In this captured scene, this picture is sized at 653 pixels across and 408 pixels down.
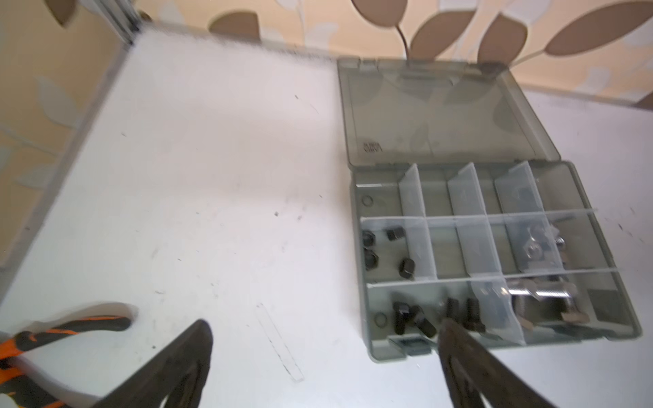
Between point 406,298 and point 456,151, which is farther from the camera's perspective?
point 456,151

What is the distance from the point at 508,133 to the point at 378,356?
378 millimetres

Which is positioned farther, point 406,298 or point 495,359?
point 406,298

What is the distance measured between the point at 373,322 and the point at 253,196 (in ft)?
0.708

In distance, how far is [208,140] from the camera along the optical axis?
0.334m

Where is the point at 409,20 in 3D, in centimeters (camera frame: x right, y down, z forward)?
(13.3, -27.2, 36.2)

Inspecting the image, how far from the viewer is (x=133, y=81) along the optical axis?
13.97 inches

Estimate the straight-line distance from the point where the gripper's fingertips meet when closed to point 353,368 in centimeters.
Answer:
20.9

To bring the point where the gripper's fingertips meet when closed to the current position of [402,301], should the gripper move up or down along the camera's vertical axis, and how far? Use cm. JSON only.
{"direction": "down", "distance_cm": 6.4}

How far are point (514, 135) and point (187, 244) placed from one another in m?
0.510

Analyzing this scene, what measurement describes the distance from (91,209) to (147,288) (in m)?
0.126

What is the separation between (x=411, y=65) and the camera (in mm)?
395

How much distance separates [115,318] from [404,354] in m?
0.303

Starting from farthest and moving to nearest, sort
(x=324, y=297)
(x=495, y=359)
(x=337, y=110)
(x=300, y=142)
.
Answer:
(x=337, y=110) → (x=300, y=142) → (x=324, y=297) → (x=495, y=359)

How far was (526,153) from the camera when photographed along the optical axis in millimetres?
358

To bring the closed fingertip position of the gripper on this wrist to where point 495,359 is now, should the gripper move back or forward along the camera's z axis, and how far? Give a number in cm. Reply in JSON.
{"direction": "back", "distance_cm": 2.3}

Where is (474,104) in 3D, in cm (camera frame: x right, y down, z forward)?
(25.2, -15.6, 38.4)

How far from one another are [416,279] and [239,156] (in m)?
0.285

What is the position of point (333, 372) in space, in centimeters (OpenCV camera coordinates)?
(0.8, 17.9, 25.7)

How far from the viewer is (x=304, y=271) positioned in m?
0.288

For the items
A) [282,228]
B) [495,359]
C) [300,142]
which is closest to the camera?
[495,359]

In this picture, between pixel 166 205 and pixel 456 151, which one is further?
pixel 456 151

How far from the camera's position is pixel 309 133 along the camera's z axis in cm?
35.2

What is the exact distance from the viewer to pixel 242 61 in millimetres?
385

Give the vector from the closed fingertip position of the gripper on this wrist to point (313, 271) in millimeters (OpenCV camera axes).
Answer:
(-16, 31, 193)

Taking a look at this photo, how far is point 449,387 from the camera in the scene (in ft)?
0.281

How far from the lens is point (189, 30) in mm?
398
